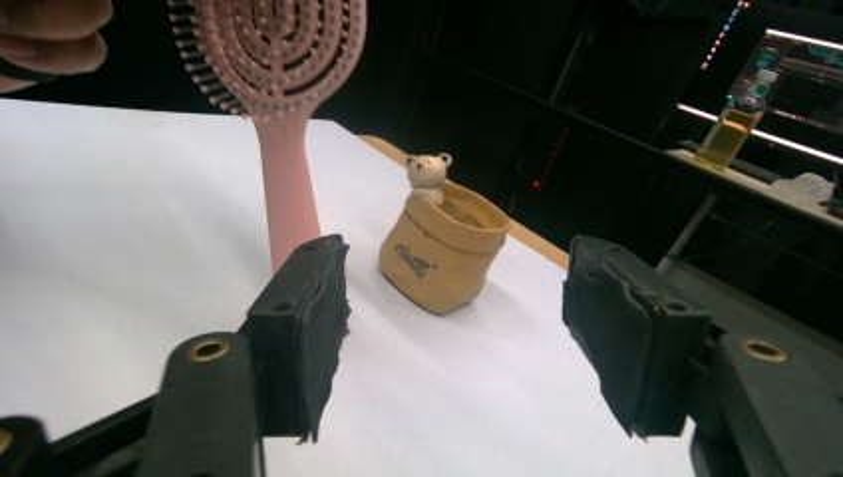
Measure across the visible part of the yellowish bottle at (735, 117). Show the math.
Actual span ≈ 8.1 cm
Edges: (724, 109), (751, 128)
Apparent span = sqrt((751 - 724)^2 + (128 - 109)^2) = 33 px
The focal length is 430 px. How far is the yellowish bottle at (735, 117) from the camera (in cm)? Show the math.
Distance from the camera = focal length * actual span / apparent span = 430 * 8.1 / 33 = 105.5 cm
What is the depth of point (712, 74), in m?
1.398
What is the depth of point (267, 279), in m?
0.296
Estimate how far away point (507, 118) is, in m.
1.749
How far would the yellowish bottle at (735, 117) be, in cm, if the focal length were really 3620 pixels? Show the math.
Distance from the camera = focal length * actual span / apparent span = 3620 * 8.1 / 33 = 888.5 cm
